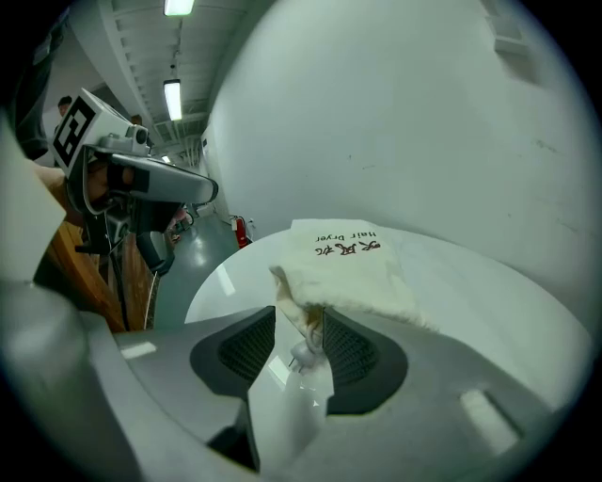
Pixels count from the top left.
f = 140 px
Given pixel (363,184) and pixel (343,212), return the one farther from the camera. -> Pixel (343,212)
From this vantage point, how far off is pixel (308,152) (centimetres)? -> 58.5 centimetres
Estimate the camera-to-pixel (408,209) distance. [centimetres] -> 36.0 centimetres
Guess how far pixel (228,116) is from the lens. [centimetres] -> 117.2 centimetres
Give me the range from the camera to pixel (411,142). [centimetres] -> 28.4 centimetres
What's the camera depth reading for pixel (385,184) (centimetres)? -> 39.2 centimetres
